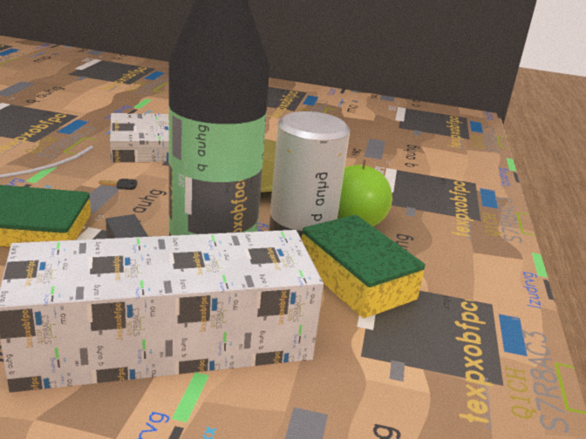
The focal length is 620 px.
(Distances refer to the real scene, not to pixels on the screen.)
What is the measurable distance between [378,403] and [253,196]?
18.9 centimetres

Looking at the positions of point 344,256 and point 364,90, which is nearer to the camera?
point 344,256

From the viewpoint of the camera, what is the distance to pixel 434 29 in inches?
40.03

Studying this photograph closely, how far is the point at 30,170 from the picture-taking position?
68.8 cm

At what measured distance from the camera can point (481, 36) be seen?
1007mm

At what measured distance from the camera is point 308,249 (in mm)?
561

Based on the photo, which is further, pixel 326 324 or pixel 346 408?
pixel 326 324

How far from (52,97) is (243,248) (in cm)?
58.6

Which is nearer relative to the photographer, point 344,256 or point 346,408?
point 346,408

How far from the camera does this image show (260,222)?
64.1 centimetres

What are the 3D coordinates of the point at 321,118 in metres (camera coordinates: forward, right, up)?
(0.576, 0.026, 0.094)

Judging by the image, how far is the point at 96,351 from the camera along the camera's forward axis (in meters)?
0.410

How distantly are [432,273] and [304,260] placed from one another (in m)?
0.183

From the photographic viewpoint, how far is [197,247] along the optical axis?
0.455 metres

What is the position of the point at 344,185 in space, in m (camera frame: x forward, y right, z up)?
(0.616, 0.052, 0.034)

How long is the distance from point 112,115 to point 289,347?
1.533 ft

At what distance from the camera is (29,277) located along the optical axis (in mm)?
404
